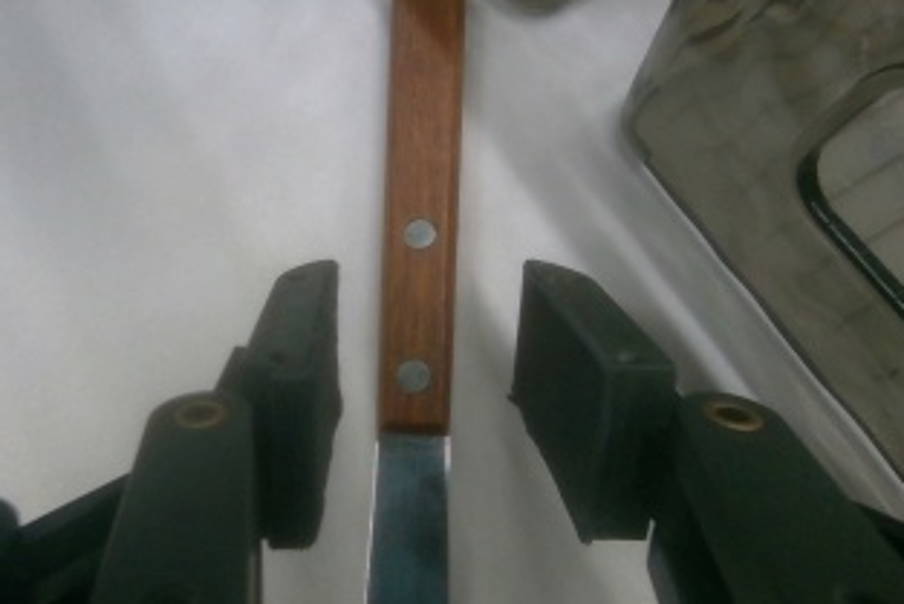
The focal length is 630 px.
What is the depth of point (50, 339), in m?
0.133
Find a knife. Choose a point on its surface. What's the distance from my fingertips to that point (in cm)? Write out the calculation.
Where the fingertips would meet: pixel (421, 305), depth: about 11.2 cm
Knife: pixel (408, 559), depth: about 10.7 cm
Ahead = object depth - fingertip depth = 10.7 - 11.2 = -0.5 cm
Right of the fingertips: about -0.3 cm
Down from the fingertips: about 4.3 cm
Distance = sqrt(ahead^2 + right^2 + down^2) = sqrt((-0.5)^2 + (-0.3)^2 + 4.3^2) = 4.3 cm
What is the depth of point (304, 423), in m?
0.071
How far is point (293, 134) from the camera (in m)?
0.142
